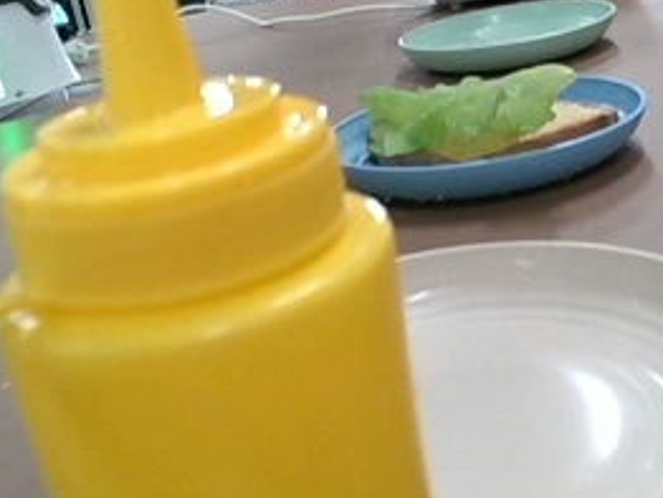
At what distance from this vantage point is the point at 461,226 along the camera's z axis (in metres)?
0.493

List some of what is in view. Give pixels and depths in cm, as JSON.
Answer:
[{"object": "bottle", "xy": [236, 484], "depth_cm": 10.2}]

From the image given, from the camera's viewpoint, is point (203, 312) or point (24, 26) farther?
point (24, 26)

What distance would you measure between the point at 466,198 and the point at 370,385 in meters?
0.428

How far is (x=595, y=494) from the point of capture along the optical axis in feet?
0.864

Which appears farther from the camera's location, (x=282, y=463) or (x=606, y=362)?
(x=606, y=362)

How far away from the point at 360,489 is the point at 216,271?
0.102 feet

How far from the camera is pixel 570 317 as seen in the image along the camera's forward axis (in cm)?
35.6

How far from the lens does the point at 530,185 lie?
517mm

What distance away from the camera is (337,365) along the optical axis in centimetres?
10.1

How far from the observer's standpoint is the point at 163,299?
0.313 ft

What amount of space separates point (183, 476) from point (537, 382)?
239 mm

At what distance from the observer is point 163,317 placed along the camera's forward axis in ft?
0.317

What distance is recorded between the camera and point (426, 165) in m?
0.551

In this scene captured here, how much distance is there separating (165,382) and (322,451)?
0.060 feet

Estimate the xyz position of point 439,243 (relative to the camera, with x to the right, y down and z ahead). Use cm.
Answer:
(5.3, -0.3, 47.6)

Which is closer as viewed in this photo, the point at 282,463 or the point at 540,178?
the point at 282,463

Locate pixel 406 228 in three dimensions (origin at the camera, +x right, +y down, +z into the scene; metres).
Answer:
(0.039, -0.011, 0.508)
